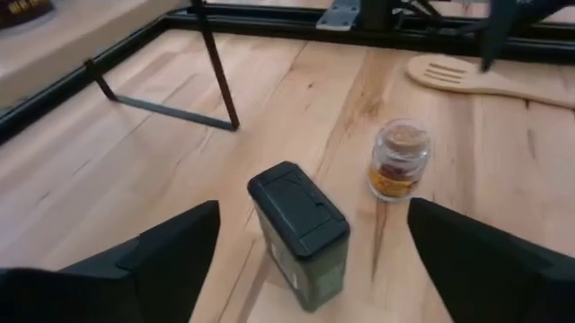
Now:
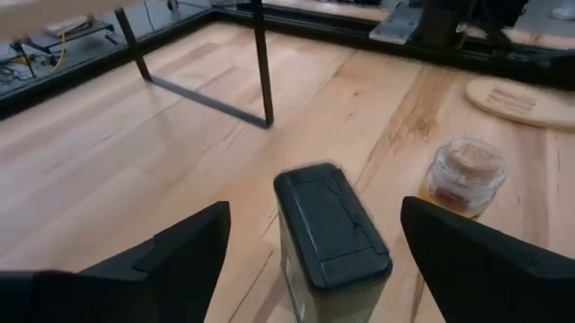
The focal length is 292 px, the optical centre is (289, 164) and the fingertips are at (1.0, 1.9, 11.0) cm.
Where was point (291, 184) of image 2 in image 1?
[261, 185]
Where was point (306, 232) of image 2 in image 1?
[282, 219]
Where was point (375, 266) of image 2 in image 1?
[338, 231]
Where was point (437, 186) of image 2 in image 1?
[381, 163]
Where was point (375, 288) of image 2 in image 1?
[342, 246]
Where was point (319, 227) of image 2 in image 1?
[291, 213]
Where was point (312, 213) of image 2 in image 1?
[283, 203]
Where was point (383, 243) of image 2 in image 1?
[340, 212]
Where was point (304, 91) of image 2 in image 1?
[263, 89]
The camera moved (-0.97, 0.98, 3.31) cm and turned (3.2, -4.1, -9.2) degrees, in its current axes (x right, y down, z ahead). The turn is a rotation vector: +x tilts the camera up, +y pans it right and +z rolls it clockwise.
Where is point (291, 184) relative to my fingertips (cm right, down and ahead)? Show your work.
Match in image 1: (261, 185)
Lens distortion: small
With the camera's turn undone = (261, 185) rotated by (-3.2, 4.1, 9.2) degrees = (278, 198)
Shift in y = 198 − 184 = 14 px
Pixels from centre = 198 − 164 = 34 px
Depth = (focal length × move down − pixels from centre × move ahead) / shift = (292 × 0.98 − 34 × 3.31) / 14 = (286.16 − 112.54) / 14 = 173.62 / 14 = 12.4 cm
Right of the camera = (x − centre x) × depth / focal length = (291 − 289) × 12.4 / 292 = 0.1 cm
Down from the camera = (y − centre y) × depth / focal length = (184 − 164) × 12.4 / 292 = 0.8 cm
Offset = (right, down, depth) − fingertips = (0.1, 0.8, 12.4) − (1.0, 1.9, 11.0) = (-0.9, -1.1, 1.4) cm
Is that point where the fingertips would close? no
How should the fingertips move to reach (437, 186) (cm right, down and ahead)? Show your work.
Match in image 1: (381, 163)
Lens distortion: small
With the camera's turn undone = (381, 163) rotated by (-3.2, 4.1, 9.2) degrees = (402, 196)
Shift in x = 402 − 437 = -35 px
Pixels from centre = 402 − 289 = 113 px
Depth = (focal length × move right − pixels from centre × move ahead) / shift = (292 × (-0.97) − 113 × 3.31) / (-35) = (-283.24 − 374.03) / (-35) = -657.27 / (-35) = 18.8 cm
Right of the camera = (x − centre x) × depth / focal length = (437 − 289) × 18.8 / 292 = 9.5 cm
Down from the camera = (y − centre y) × depth / focal length = (186 − 164) × 18.8 / 292 = 1.4 cm
Offset = (right, down, depth) − fingertips = (9.5, 1.4, 18.8) − (1.0, 1.9, 11.0) = (8.5, -0.5, 7.8) cm
Is that point where the fingertips would close? no
